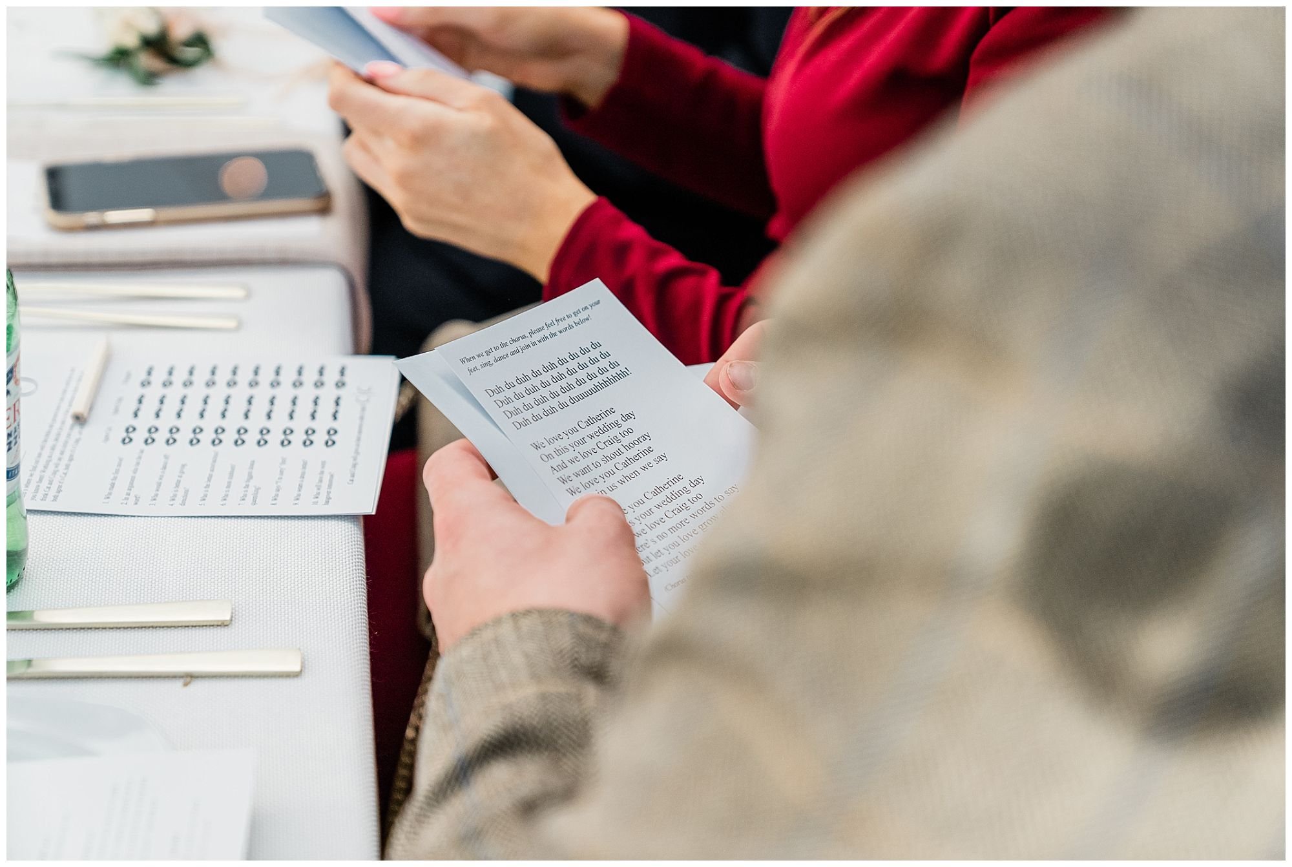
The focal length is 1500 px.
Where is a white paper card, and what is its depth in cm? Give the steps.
Position in the image: (205, 433)
Edge pixels: (22, 433), (389, 433)
Span in the image = 389 − 22 = 367 px
Actual span ≈ 18.3 cm
Depth = focal length × actual span / span in the image = 1500 × 18.3 / 367 = 74.8 cm
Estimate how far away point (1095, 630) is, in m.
0.464
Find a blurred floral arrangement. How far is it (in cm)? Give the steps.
Position in the image: (152, 41)
Edge pixels: (84, 55), (209, 42)
Span in the image = √((209 − 84)² + (55 − 42)²) = 126 px
Actual span ≈ 8.8 cm
Depth = focal length × actual span / span in the image = 1500 × 8.8 / 126 = 104.8 cm
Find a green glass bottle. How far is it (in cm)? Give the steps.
Position in the image: (11, 447)
Edge pixels: (11, 271), (11, 586)
Span in the image = 586 − 271 = 315 px
Actual span ≈ 13.7 cm
Depth = focal length × actual span / span in the image = 1500 × 13.7 / 315 = 65.2 cm
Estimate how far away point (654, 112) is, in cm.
106.5
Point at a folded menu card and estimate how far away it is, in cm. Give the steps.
Position in the image: (594, 422)
Edge pixels: (455, 340), (726, 505)
Span in the image = √((726 − 455)² + (505 − 340)²) = 317 px
Actual span ≈ 14.8 cm
Depth = focal length × actual span / span in the image = 1500 × 14.8 / 317 = 70.0 cm
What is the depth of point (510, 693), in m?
0.565
